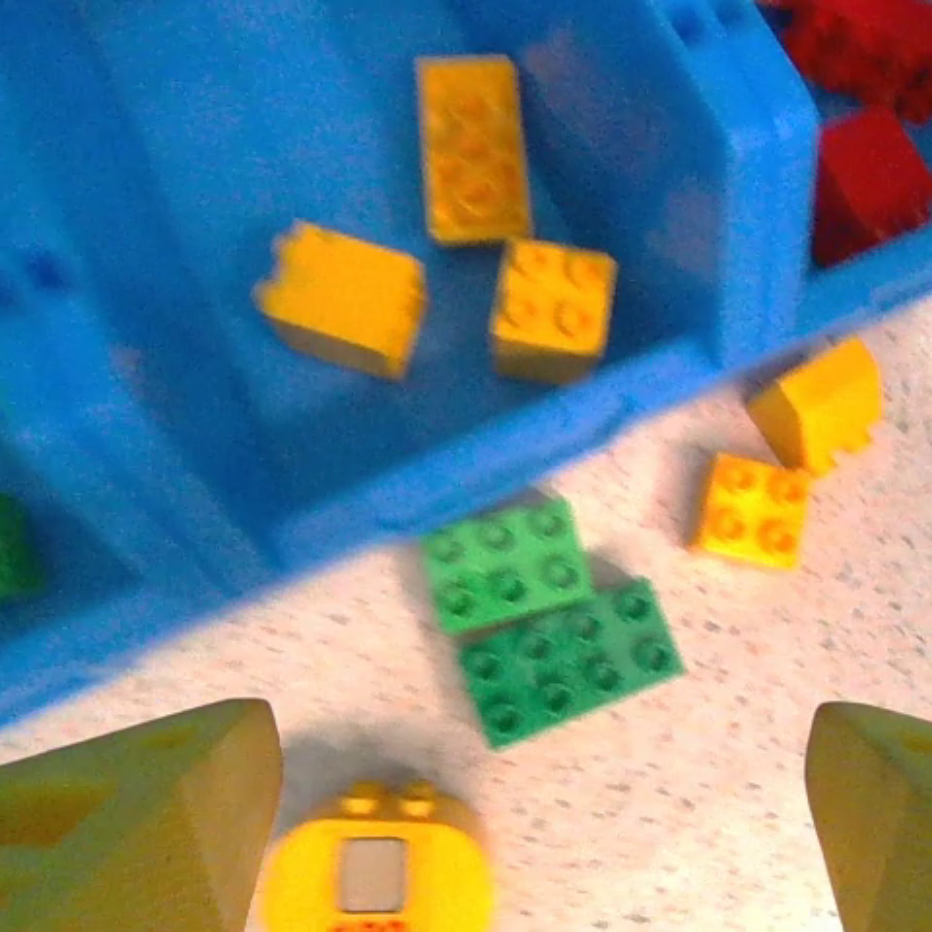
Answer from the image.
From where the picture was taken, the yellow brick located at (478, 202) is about 248 mm away.
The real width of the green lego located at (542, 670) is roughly 30 mm.
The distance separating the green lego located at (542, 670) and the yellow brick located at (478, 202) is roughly 151 mm.
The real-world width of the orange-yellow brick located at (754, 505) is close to 33 mm.
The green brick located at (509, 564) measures 32 mm across.
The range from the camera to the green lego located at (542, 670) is 227 mm.
